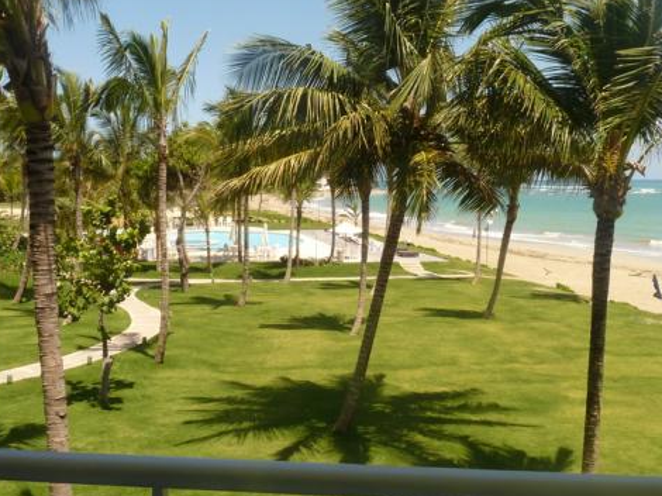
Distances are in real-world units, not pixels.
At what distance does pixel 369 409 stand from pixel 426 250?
4897 centimetres

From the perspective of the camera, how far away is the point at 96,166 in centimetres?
4032

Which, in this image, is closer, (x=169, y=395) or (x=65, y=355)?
(x=169, y=395)

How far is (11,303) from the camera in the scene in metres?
33.0

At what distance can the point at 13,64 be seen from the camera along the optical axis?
29.0 feet

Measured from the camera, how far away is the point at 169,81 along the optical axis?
71.2 feet

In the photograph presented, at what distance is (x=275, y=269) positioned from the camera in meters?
47.4

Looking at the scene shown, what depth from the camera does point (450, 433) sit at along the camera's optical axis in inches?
642

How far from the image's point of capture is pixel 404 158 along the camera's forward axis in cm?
1491

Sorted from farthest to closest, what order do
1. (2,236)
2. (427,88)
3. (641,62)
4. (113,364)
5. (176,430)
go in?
(2,236) → (113,364) → (176,430) → (427,88) → (641,62)

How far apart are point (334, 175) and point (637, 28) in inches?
245

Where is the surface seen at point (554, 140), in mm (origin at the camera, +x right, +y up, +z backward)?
(3216, 1555, -12162)

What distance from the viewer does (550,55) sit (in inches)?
484

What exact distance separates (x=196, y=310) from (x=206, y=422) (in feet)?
48.1

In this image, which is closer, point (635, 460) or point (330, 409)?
point (635, 460)

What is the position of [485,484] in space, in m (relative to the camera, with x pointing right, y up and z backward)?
(0.34, -0.52, -1.85)

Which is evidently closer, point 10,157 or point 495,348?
point 495,348

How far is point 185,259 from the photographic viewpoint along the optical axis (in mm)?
38208

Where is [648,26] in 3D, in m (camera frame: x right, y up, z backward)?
(4.25, 2.98, -11.37)

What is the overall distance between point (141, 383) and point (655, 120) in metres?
13.3

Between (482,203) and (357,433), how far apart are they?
5130 mm

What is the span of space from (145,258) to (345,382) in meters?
34.0

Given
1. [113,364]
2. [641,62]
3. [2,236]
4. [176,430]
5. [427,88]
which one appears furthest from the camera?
[2,236]
